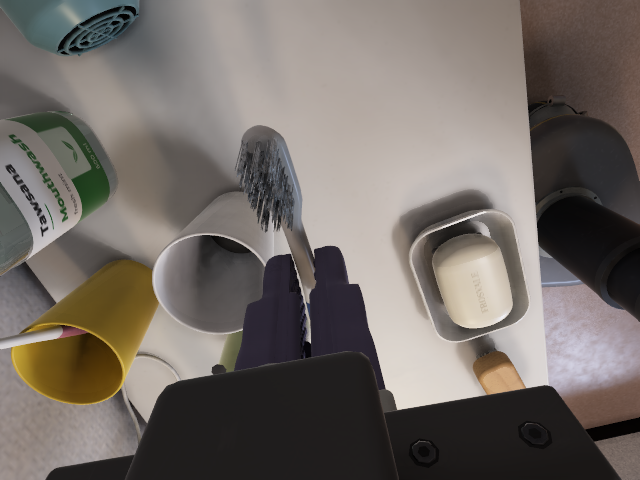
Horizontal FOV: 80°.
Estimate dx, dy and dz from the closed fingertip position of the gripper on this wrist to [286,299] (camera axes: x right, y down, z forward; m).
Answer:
(-0.006, 0.003, -0.034)

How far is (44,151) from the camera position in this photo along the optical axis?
0.754 ft

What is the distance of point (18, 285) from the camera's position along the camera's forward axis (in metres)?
0.335

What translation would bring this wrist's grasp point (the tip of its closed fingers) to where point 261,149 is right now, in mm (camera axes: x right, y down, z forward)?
(-11, -41, -55)

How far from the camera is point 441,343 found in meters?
0.387

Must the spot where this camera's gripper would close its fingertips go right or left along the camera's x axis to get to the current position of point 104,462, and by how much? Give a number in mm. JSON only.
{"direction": "left", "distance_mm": 36}

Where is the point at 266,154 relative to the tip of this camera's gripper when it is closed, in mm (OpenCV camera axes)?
(-9, -38, -61)

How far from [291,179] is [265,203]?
0.49 inches

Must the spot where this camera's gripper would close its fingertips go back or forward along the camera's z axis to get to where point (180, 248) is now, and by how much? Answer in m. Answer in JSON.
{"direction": "forward", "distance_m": 0.109}

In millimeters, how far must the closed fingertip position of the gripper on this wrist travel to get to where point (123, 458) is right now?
95

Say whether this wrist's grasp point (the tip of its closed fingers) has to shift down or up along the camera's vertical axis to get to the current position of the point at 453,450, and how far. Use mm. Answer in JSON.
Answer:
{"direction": "down", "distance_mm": 18}

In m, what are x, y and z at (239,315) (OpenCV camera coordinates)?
(-0.055, 0.052, 0.261)

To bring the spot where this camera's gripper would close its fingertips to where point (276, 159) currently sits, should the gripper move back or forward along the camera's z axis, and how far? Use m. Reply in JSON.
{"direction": "back", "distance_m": 0.057}

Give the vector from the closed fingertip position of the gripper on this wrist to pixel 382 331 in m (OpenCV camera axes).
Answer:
(0.067, 0.075, 0.221)

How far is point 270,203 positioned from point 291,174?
0.012m

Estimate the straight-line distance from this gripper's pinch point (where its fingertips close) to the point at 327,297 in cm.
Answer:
3.9

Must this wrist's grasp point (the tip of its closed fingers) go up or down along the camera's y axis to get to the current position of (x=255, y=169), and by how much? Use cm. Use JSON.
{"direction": "up", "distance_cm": 3.4}

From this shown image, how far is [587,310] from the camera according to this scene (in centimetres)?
142.8

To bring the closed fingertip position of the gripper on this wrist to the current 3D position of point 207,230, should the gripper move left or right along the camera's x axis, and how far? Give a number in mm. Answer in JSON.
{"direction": "left", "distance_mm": 61}

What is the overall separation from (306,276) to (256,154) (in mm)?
69
